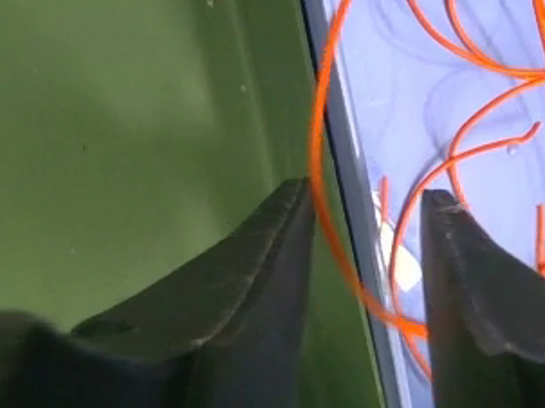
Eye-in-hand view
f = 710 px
the spot at pixel (434, 208) distance from viewpoint	126 millimetres
the spot at pixel (221, 183) camera depth	219 millimetres
the spot at pixel (286, 130) depth estimate	210 millimetres
camera-to-spot at pixel (112, 83) distance	206 millimetres
depth reading for the spot at pixel (461, 268)	97 millimetres
distance from the spot at pixel (286, 130) to the spot at pixel (212, 266)	113 millimetres
measured depth of the spot at pixel (212, 266)	102 millimetres
